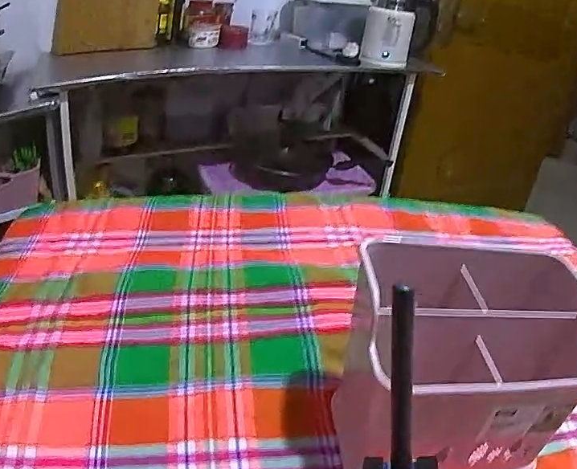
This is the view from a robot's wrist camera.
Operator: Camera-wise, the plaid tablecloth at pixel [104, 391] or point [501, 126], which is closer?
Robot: plaid tablecloth at pixel [104, 391]
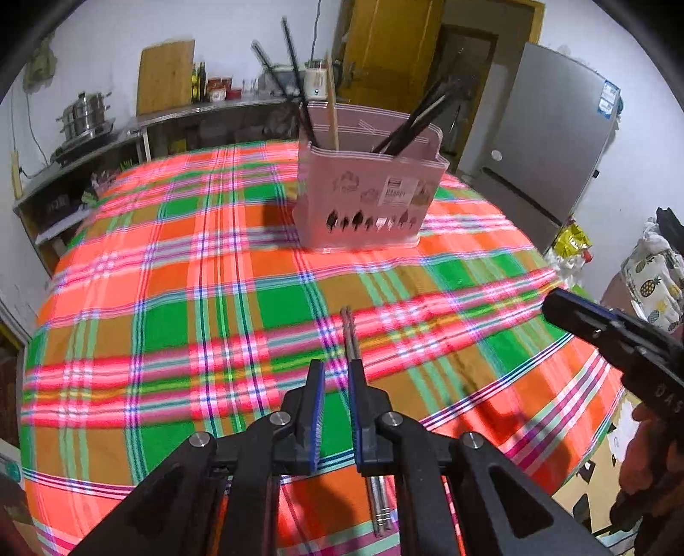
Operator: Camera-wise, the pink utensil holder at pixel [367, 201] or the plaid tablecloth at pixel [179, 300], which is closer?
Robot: plaid tablecloth
